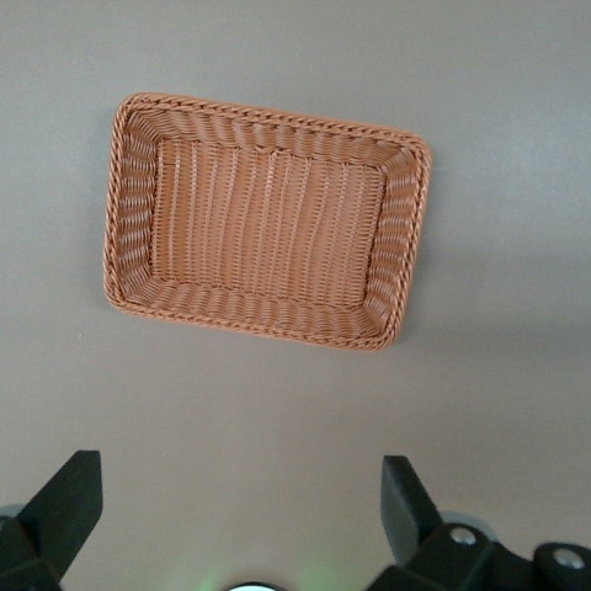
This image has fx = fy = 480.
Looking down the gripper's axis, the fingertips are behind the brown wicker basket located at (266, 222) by 42.6 centimeters.
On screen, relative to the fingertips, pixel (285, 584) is lower.
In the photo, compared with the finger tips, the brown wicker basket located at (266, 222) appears higher.
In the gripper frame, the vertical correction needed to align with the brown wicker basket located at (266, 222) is 12.0 centimeters up.
